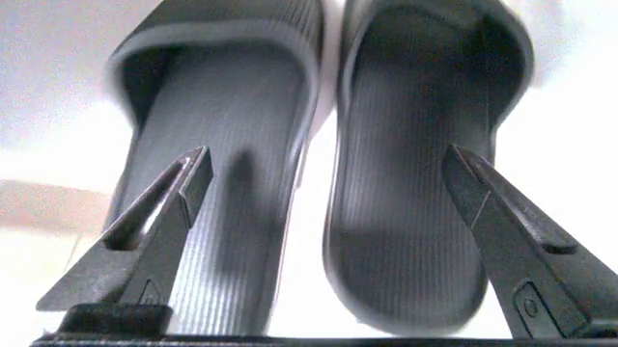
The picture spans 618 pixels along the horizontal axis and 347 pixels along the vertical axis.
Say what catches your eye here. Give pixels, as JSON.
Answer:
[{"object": "black slippers", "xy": [406, 212]}]

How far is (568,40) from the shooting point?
8.38 inches
